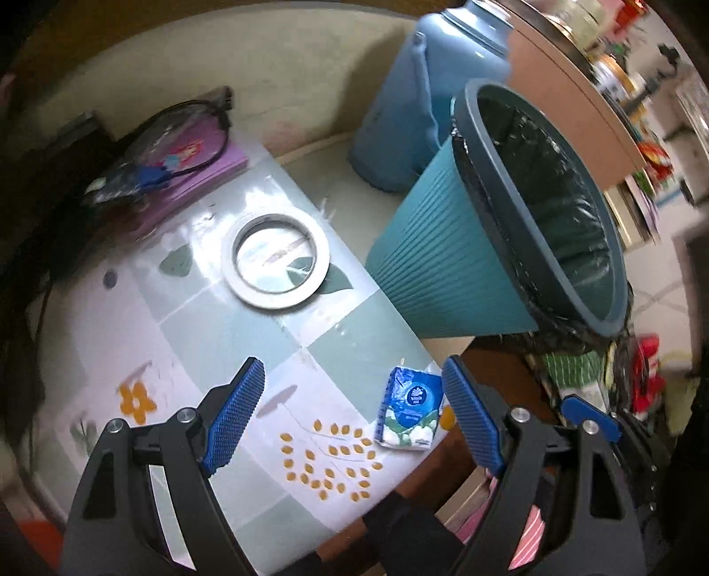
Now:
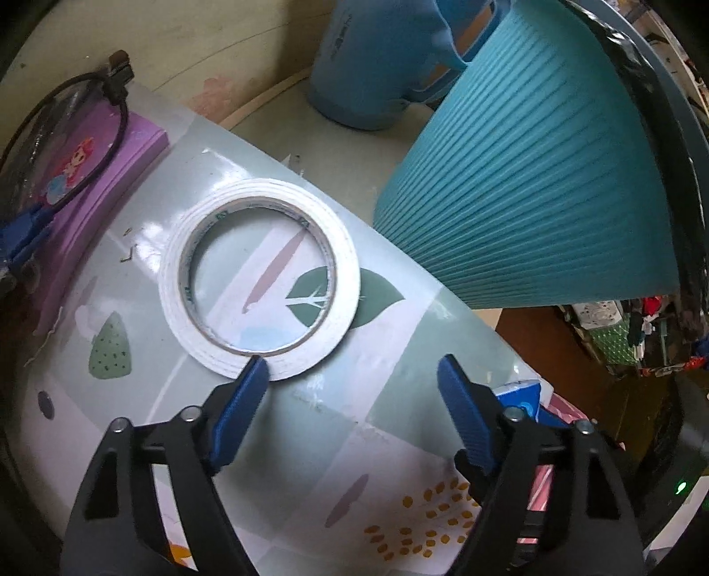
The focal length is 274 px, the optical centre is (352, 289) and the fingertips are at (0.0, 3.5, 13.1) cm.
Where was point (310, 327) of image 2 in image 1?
[294, 285]
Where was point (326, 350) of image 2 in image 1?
[298, 300]
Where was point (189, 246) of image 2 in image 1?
[245, 228]
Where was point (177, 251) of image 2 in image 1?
[238, 228]
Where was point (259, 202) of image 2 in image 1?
[288, 219]
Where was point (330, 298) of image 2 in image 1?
[309, 273]
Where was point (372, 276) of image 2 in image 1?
[337, 270]
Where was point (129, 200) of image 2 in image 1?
[218, 188]
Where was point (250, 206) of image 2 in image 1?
[283, 219]
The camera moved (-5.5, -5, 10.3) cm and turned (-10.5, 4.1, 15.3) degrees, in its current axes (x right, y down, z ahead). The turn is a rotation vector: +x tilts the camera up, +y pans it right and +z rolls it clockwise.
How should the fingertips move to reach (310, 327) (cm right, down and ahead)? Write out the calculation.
Match in image 1: (294, 285)
Lens distortion: small
Corrected for the turn = (294, 285) rotated by (10.5, -4.1, -15.3) degrees = (267, 253)
Disparity in y = 253 - 327 = -74 px
Pixels from centre = 253 - 289 = -36 px
Depth = (focal length * move down - pixels from centre * move ahead) / disparity = (274 * (-5) - (-36) * 10.3) / (-74) = (-1370 - (-370.8)) / (-74) = -999.2 / (-74) = 13.5 cm
Right of the camera = (x - centre x) * depth / focal length = (310 - 352) * 13.5 / 274 = -2.1 cm
Down from the camera = (y - centre y) * depth / focal length = (327 - 289) * 13.5 / 274 = 1.9 cm
From the fingertips = (right, down, depth) - fingertips = (-2.1, 1.9, 13.5) - (0.0, 3.5, 13.1) = (-2.1, -1.6, 0.4) cm
Is that point where the fingertips would close? maybe
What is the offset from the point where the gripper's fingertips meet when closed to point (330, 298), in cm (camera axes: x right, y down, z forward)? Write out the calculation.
Match in image 1: (309, 273)
Lens distortion: small
Corrected for the turn = (309, 273) rotated by (10.5, -4.1, -15.3) degrees = (278, 237)
Disparity in y = 237 - 298 = -61 px
Pixels from centre = 237 - 289 = -52 px
Depth = (focal length * move down - pixels from centre * move ahead) / disparity = (274 * (-5) - (-52) * 10.3) / (-61) = (-1370 - (-535.6)) / (-61) = -834.4 / (-61) = 13.7 cm
Right of the camera = (x - centre x) * depth / focal length = (330 - 352) * 13.7 / 274 = -1.1 cm
Down from the camera = (y - centre y) * depth / focal length = (298 - 289) * 13.7 / 274 = 0.5 cm
From the fingertips = (right, down, depth) - fingertips = (-1.1, 0.5, 13.7) - (0.0, 3.5, 13.1) = (-1.1, -3.0, 0.6) cm
Is that point where the fingertips would close? no
